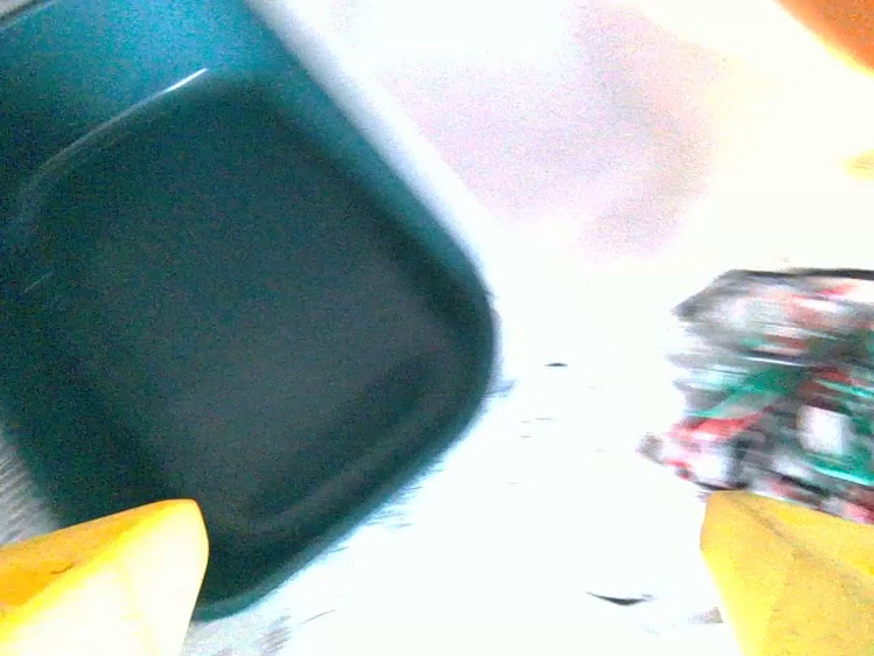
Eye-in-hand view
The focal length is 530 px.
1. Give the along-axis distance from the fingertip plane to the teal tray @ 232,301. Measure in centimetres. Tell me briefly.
Something like 15.9 centimetres.
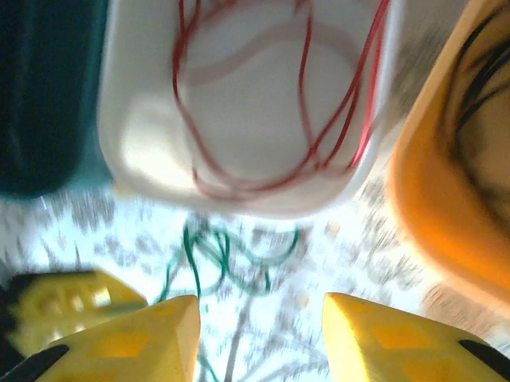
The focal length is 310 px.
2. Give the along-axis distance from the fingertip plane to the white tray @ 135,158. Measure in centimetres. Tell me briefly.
Something like 11.7 centimetres.
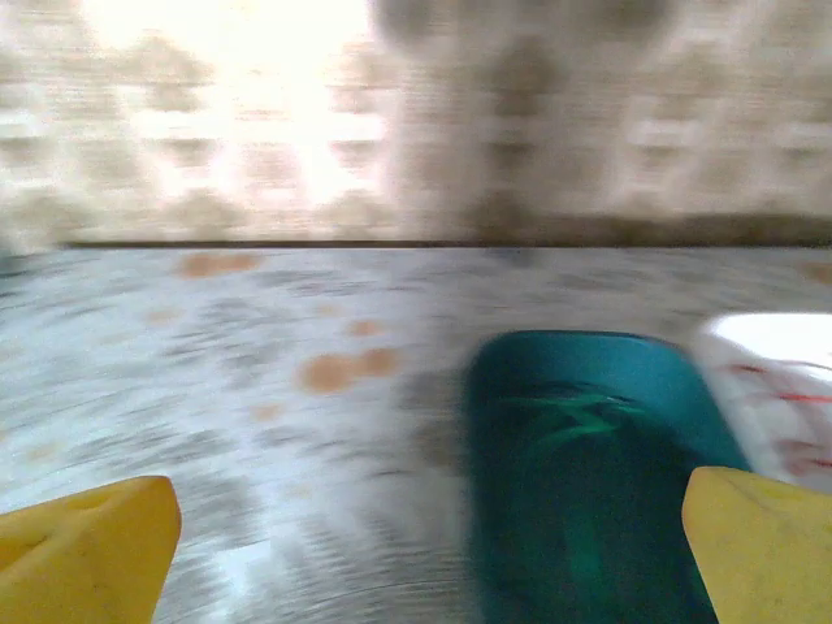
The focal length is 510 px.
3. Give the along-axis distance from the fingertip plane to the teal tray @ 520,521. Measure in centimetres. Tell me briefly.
Something like 15.7 centimetres.
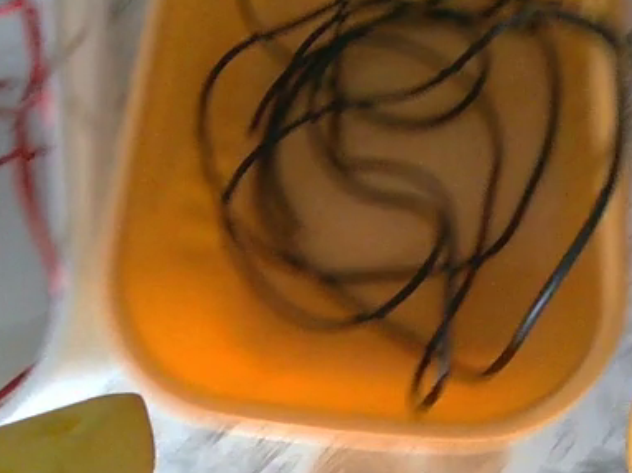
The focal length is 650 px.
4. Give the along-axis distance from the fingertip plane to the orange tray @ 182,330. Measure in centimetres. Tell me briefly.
Something like 11.0 centimetres.
